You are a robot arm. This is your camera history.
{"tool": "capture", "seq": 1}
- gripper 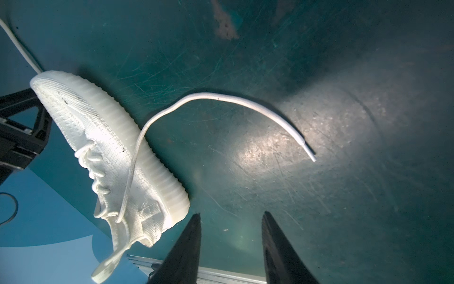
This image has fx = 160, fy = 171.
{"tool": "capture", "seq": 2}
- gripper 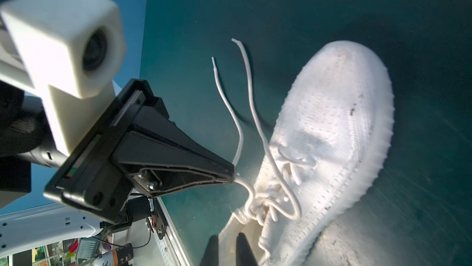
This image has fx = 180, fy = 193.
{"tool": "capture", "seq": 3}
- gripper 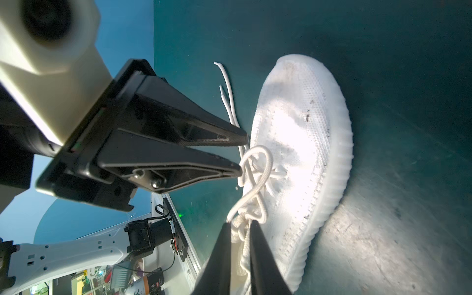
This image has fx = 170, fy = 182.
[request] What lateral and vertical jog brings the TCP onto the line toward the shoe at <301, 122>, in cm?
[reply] right: 5.1 / up: 3.6
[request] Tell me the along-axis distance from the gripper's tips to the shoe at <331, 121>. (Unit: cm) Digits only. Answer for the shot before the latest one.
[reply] 7.1
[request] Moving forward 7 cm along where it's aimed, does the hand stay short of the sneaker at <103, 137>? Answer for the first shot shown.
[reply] Yep.
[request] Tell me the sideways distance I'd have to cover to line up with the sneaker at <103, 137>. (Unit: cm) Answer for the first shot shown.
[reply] left: 14.5
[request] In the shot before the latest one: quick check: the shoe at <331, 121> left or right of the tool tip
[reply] right
